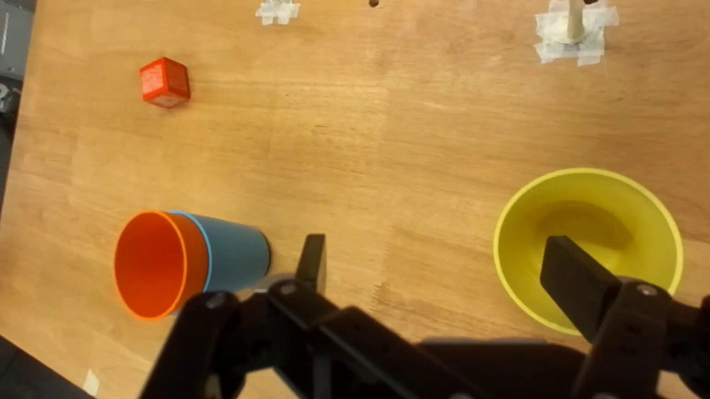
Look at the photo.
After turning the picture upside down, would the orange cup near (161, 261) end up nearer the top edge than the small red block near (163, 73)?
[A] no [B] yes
[B] yes
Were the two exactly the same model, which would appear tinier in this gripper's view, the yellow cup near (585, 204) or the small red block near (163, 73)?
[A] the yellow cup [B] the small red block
[B] the small red block
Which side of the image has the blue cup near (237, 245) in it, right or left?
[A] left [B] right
[A] left
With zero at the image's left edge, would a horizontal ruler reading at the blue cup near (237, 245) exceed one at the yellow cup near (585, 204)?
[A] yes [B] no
[B] no
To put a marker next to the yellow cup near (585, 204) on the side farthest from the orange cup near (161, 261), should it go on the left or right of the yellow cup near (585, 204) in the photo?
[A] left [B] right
[B] right
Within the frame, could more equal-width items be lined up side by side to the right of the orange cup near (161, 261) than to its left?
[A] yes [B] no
[A] yes
